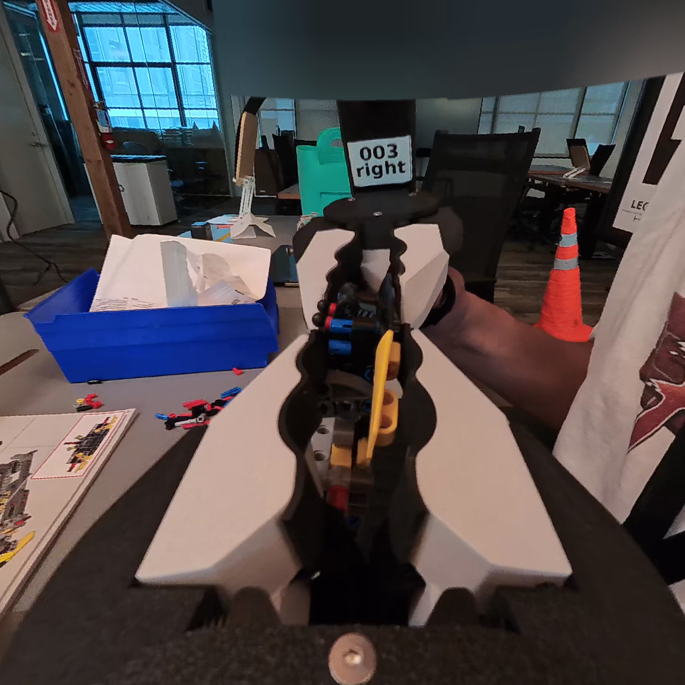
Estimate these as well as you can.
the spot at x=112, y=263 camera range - 661 millimetres
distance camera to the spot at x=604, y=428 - 240 millimetres
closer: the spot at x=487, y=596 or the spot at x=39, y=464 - the spot at x=487, y=596
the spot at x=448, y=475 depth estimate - 78 millimetres
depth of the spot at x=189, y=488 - 77 millimetres
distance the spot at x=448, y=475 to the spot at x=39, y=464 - 469 millimetres
